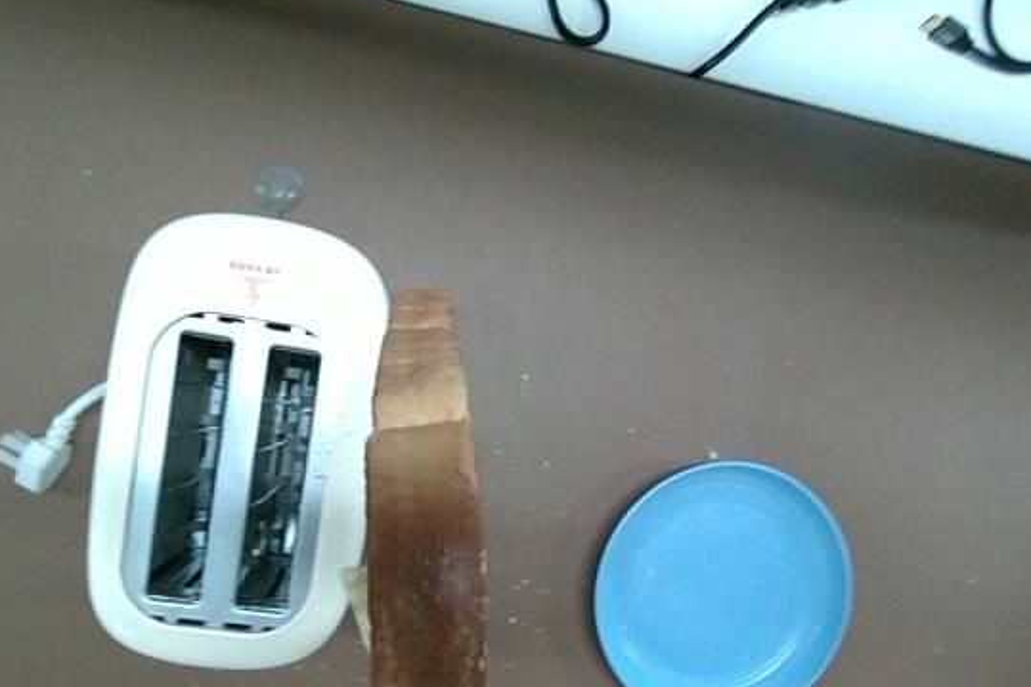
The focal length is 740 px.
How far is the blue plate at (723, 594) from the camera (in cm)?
57.2
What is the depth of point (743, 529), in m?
0.56
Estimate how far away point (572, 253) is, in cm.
53.5
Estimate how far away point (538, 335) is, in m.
0.54
